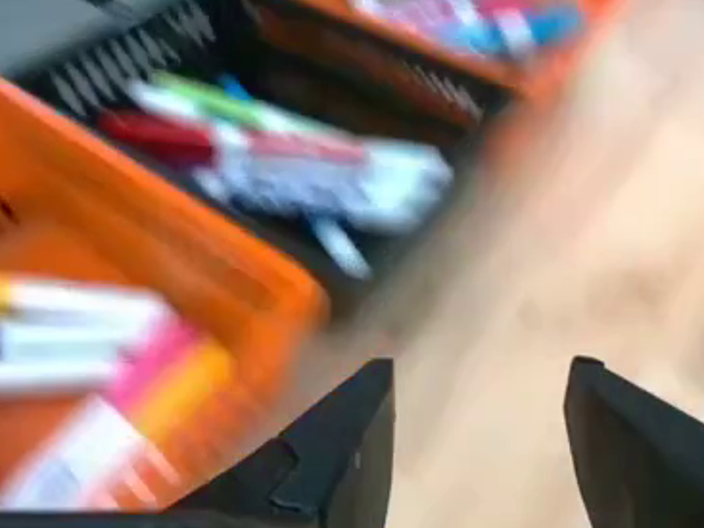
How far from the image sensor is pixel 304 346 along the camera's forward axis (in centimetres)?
22.1

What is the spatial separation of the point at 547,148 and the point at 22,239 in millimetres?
224

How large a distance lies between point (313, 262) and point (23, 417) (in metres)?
0.103

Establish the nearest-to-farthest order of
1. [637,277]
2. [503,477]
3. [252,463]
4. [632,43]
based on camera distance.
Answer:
[252,463], [503,477], [637,277], [632,43]

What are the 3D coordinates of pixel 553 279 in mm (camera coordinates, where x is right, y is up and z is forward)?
(80, -6, 238)

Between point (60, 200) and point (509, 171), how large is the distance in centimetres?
18.1

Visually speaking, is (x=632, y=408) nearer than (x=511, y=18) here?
Yes

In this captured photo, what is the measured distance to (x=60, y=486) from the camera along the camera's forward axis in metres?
0.181

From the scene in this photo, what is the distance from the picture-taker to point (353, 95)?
0.274 metres

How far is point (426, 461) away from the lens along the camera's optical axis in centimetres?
19.3

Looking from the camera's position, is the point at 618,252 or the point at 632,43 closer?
the point at 618,252

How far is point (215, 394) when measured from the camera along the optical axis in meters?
0.154

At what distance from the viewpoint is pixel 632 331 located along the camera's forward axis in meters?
0.221

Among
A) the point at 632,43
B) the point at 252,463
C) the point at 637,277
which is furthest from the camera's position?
the point at 632,43

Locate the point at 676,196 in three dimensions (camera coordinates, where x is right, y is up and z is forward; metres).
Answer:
(0.147, 0.031, 0.266)

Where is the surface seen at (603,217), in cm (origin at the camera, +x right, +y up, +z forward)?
(10.9, 2.0, 25.8)

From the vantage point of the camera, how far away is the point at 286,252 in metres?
0.194

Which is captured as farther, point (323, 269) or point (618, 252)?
point (618, 252)

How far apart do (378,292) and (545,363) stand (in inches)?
2.63

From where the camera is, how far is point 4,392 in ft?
0.678

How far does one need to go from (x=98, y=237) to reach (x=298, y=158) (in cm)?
7.6

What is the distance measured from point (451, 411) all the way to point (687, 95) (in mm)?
231

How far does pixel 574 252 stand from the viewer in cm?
24.6
